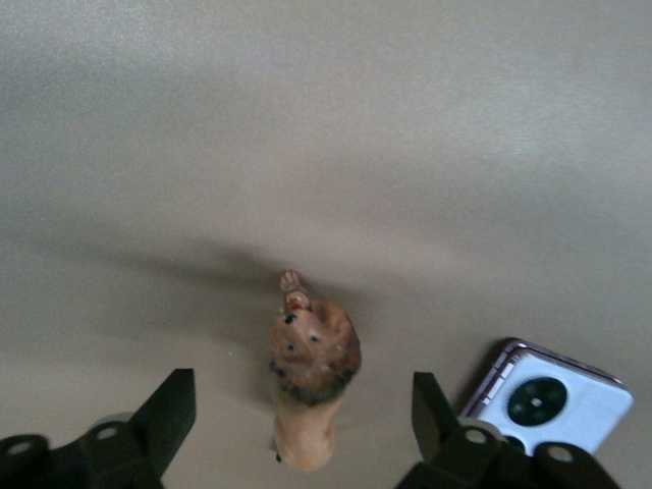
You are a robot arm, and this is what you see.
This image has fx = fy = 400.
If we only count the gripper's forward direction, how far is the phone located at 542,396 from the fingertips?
Approximately 3.4 centimetres.
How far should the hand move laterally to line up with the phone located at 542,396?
Right 11.9 centimetres.
